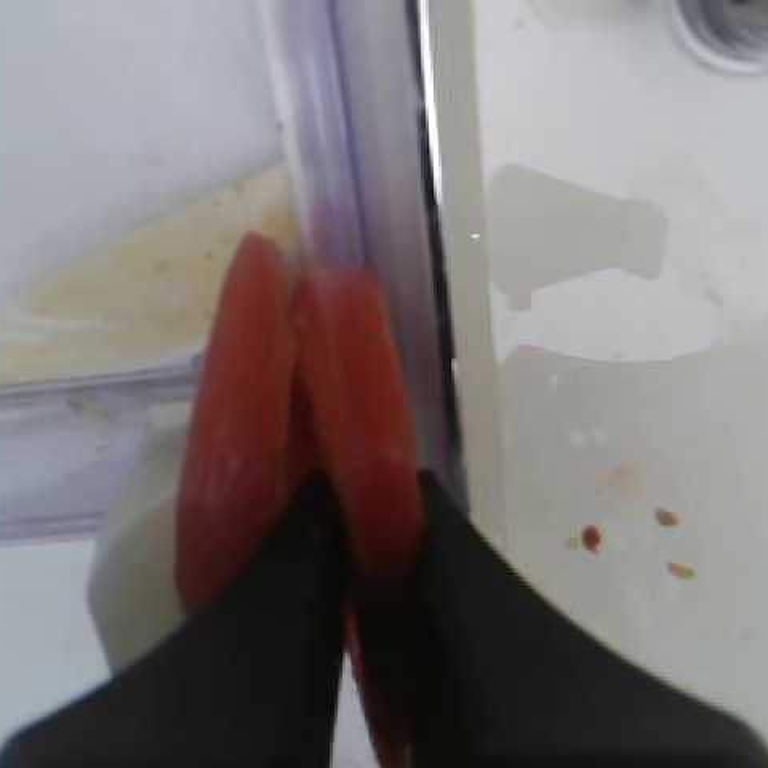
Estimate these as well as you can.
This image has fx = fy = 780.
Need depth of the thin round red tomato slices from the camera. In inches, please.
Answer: 4
